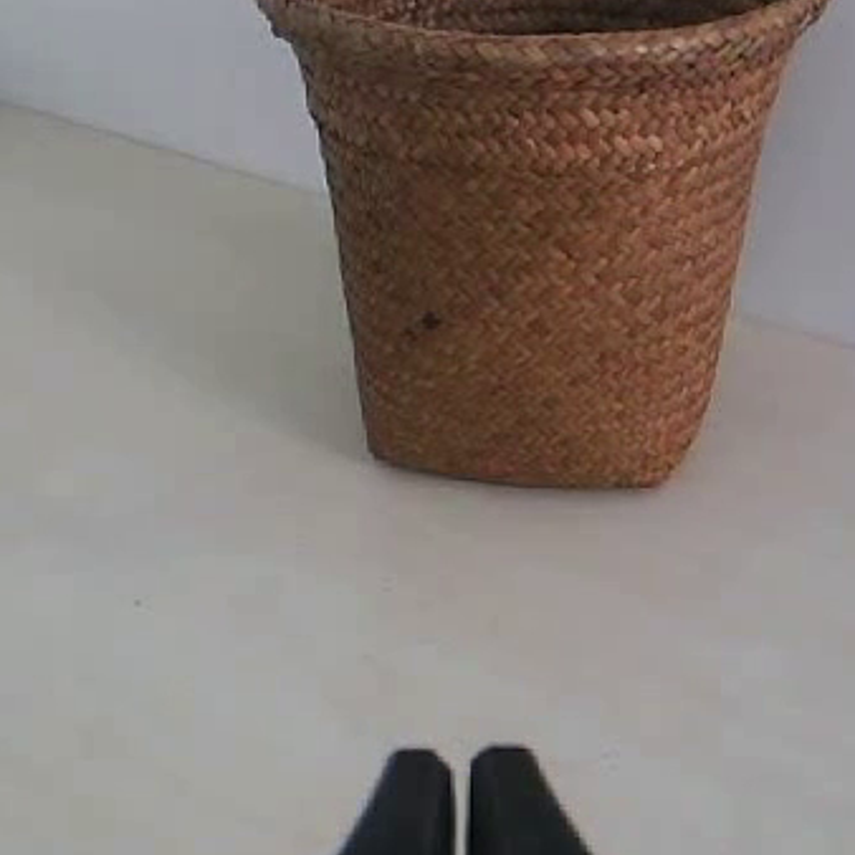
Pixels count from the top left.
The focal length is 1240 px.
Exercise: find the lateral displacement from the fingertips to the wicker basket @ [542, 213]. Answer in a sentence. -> Seen from the wrist camera, the wicker basket @ [542, 213] is offset from the fingertips by 0.035 meters to the right.
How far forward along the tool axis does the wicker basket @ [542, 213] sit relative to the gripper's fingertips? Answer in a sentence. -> Measured along the approach axis, the fingertips are short of the wicker basket @ [542, 213] by 0.441 meters.
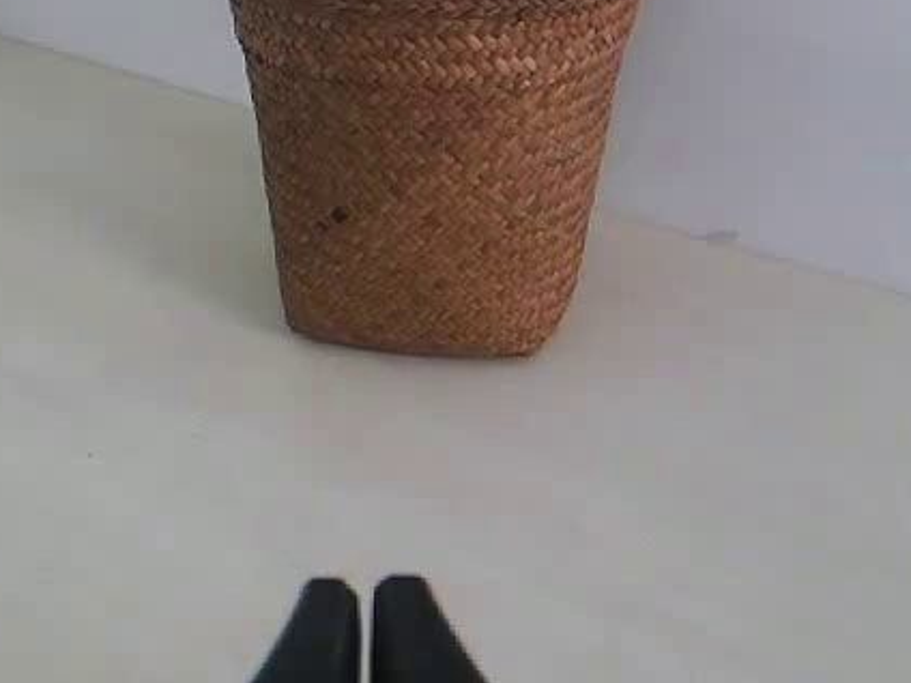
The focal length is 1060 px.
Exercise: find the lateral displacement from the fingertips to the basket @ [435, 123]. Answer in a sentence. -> Seen from the wrist camera, the basket @ [435, 123] is offset from the fingertips by 0.035 meters to the right.
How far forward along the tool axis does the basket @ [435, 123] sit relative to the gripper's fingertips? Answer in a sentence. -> Measured along the approach axis, the fingertips are short of the basket @ [435, 123] by 0.441 meters.
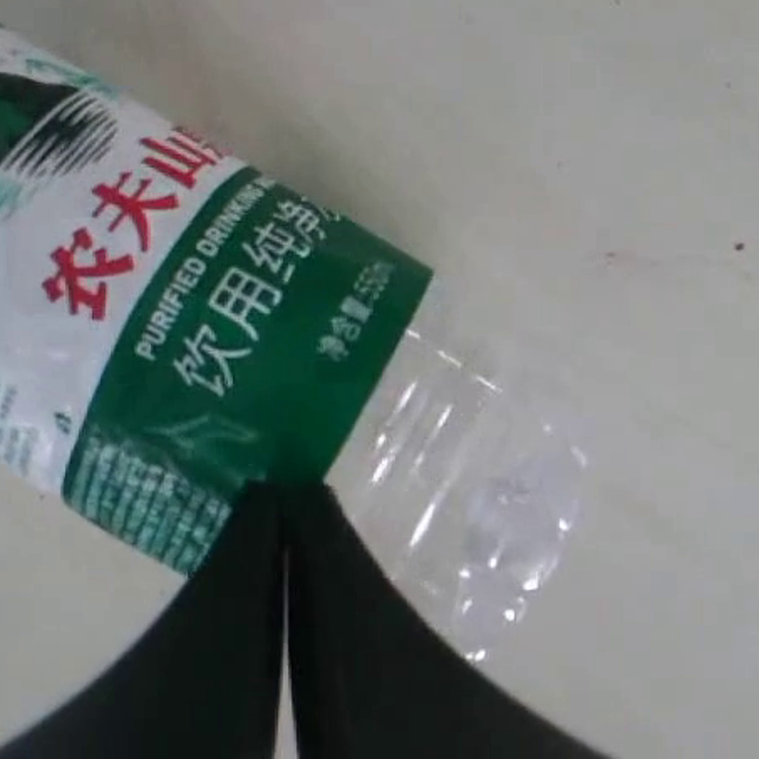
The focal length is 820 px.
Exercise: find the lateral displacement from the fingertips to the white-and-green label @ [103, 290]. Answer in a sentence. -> Seen from the wrist camera, the white-and-green label @ [103, 290] is offset from the fingertips by 0.028 meters to the left.
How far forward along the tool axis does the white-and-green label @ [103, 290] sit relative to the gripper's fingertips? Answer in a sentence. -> Measured along the approach axis, the fingertips are short of the white-and-green label @ [103, 290] by 0.015 meters.
